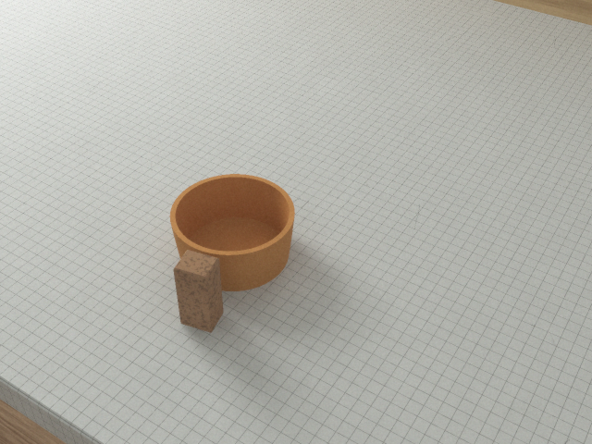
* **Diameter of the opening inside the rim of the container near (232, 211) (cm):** 7.9
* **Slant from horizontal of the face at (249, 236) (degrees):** 0
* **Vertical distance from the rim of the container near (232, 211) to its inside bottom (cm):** 3.6
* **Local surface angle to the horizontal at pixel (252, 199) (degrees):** 84
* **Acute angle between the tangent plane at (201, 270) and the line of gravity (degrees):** 88
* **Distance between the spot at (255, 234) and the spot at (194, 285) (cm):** 10.4
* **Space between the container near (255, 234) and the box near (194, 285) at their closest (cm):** 1.4
